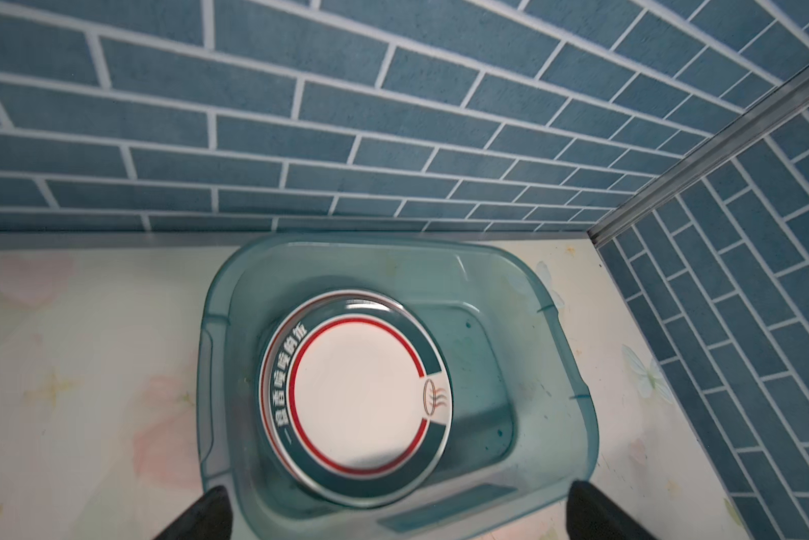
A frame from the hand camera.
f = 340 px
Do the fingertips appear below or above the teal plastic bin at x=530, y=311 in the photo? The fingertips appear below the teal plastic bin at x=530, y=311 in the photo.
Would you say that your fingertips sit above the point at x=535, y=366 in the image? No.
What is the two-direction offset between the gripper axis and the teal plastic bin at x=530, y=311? Move 16.3 cm right and 12.3 cm down.
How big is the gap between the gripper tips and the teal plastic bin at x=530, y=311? 37.1 cm in a straight line.
